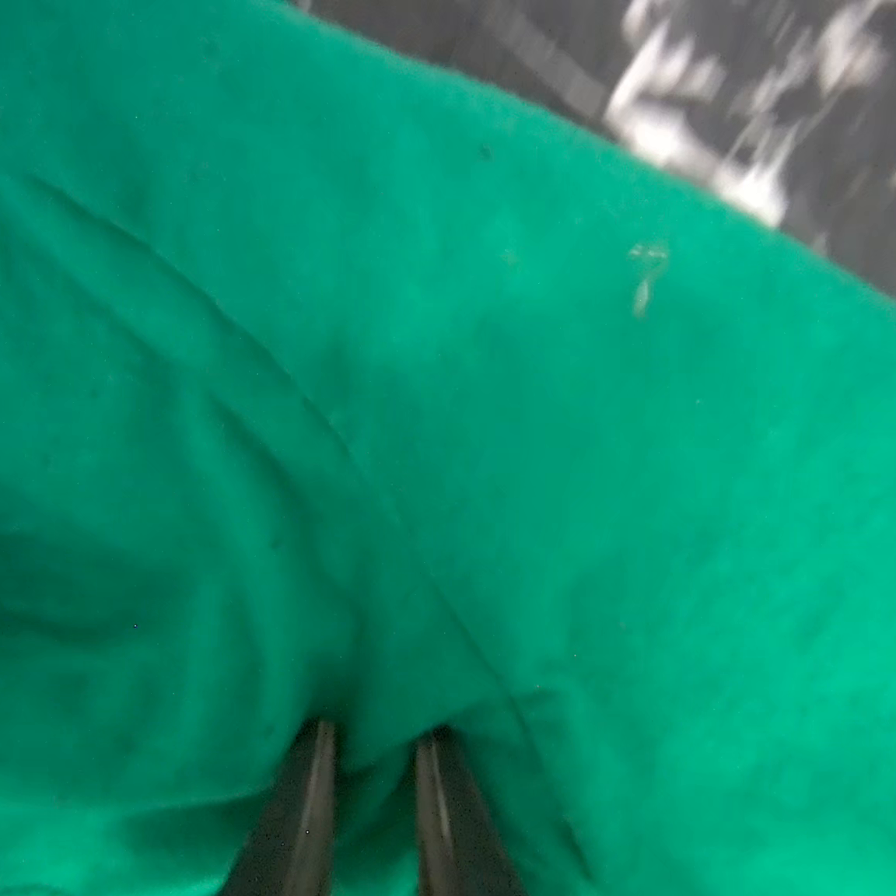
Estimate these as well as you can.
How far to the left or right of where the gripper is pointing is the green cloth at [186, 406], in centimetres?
My estimate is 3.4cm left.
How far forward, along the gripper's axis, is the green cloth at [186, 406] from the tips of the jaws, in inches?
It's 0.9in.
